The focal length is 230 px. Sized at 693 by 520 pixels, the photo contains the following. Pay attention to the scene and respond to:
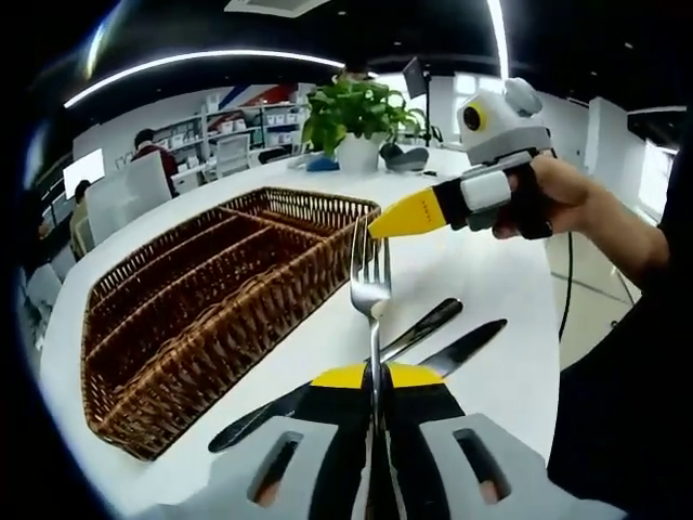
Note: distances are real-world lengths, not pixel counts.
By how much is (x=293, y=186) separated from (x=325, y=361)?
0.50 m

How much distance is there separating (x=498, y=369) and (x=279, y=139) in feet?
17.01

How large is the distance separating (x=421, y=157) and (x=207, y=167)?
2.66 meters

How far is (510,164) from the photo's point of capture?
4.90 inches

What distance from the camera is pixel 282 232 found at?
0.717 feet

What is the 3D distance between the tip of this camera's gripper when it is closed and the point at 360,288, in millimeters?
42

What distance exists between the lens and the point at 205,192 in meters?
0.64

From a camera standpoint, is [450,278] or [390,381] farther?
[450,278]

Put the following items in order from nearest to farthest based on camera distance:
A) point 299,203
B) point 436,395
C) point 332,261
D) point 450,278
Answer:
point 436,395, point 332,261, point 450,278, point 299,203

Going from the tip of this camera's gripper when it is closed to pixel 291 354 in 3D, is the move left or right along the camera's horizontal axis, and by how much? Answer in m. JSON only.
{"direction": "left", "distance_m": 0.053}

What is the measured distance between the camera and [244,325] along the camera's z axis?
0.13 m

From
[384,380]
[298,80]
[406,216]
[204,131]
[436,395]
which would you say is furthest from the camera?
[298,80]

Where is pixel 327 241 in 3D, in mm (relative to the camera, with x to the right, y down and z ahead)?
(-32, -20, 179)

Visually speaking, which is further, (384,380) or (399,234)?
(399,234)

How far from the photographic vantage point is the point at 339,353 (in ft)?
0.50

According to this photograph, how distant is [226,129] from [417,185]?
14.289ft

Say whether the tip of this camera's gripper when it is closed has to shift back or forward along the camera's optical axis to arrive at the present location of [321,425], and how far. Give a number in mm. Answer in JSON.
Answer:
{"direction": "back", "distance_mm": 65}

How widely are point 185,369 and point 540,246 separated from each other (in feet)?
1.40

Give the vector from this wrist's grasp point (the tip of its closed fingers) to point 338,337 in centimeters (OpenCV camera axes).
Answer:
(-2.0, 0.2, 4.0)

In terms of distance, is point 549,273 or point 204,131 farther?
point 204,131

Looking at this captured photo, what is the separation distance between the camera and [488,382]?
0.12m

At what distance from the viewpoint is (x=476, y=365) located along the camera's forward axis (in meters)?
0.14

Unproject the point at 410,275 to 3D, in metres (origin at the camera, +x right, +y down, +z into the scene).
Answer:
(0.042, 0.009, 0.226)

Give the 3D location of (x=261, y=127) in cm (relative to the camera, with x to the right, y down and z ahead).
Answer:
(-168.5, -219.1, 282.5)

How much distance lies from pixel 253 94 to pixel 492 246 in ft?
16.84

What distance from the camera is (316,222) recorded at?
316 mm

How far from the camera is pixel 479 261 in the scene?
24.6cm
